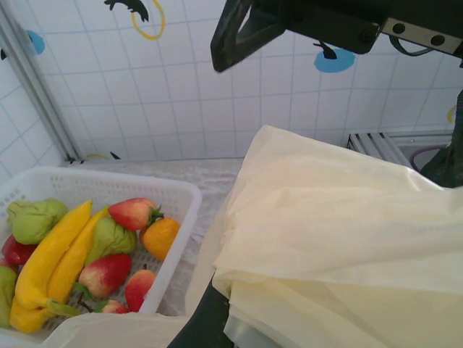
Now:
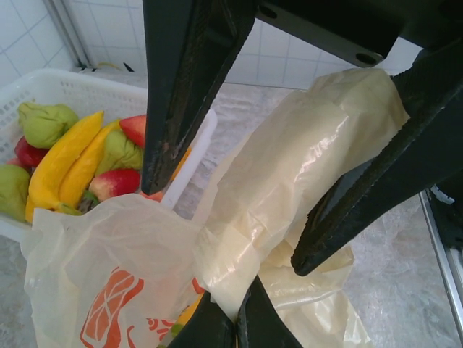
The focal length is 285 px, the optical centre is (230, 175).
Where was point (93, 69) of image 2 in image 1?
[81, 162]
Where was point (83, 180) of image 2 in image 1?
[73, 271]
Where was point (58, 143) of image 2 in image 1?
[47, 237]
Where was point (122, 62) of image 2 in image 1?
[109, 151]
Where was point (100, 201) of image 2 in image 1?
[89, 292]
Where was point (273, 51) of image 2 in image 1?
[247, 125]
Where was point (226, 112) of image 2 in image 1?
[211, 185]
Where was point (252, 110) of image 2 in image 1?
[234, 181]
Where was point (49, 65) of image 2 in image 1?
[39, 163]
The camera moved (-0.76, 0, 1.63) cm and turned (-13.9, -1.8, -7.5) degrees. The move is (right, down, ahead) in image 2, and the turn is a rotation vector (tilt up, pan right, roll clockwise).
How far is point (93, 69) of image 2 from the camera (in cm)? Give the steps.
Same point in image 1: (81, 162)
Lens distortion: small
With the camera's turn undone = (81, 162) rotated by (13.9, 1.8, 7.5) degrees = (93, 72)
Disparity in y = 72 - 69 = 3 px, too small to triangulate
Depth by eye ≈ 70.7 cm
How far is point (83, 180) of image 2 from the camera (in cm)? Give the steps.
Same point in image 1: (73, 271)
Lens distortion: small
With the camera's turn undone = (73, 271) rotated by (13.9, 1.8, 7.5) degrees = (84, 179)
Disparity in x = 84 - 83 = 1 px, too small to triangulate
Depth by eye ≈ 42.4 cm
